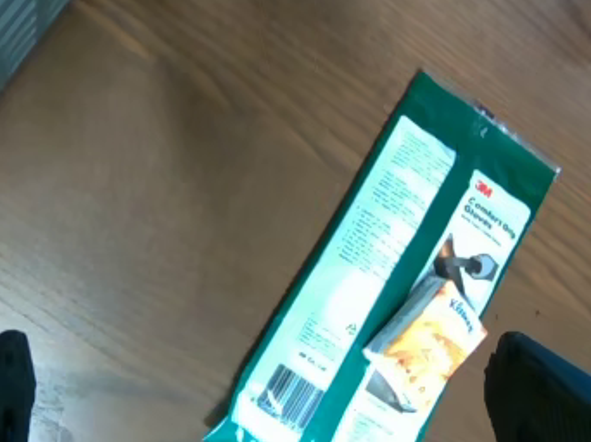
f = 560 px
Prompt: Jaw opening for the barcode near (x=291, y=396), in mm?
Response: 36 millimetres

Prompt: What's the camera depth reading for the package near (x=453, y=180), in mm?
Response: 415 millimetres

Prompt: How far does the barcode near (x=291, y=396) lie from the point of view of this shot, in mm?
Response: 360 millimetres

